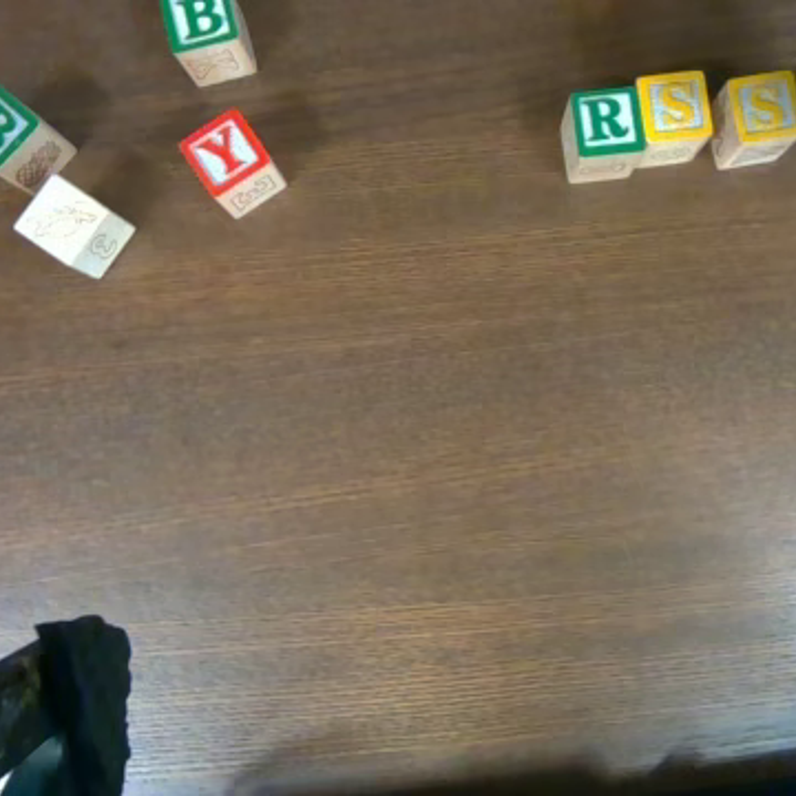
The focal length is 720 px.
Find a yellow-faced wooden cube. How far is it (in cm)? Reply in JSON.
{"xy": [759, 100], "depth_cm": 31.3}
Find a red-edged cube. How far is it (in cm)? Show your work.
Pixel: (224, 151)
Edge pixels: (203, 184), (262, 145)
Size in the image = sqrt((262 - 203)^2 + (184 - 145)^2) = 71 px
Physical size ≈ 3.0 cm
Depth = focal length * physical size / size in the image = 720 * 3.0 / 71 = 30.4 cm
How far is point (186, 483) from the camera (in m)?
0.329
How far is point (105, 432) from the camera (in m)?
0.329
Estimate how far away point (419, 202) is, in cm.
34.0
